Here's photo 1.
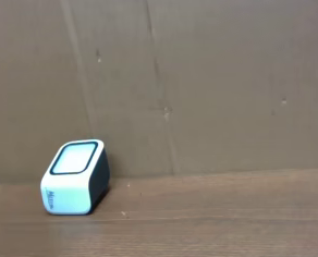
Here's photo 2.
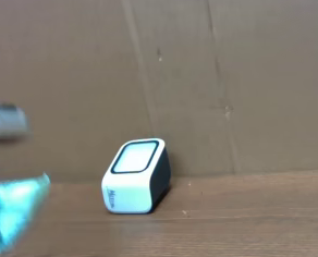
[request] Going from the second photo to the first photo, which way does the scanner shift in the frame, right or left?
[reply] Left
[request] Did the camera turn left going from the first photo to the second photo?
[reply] Yes
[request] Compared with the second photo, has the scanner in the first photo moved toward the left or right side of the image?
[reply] Left
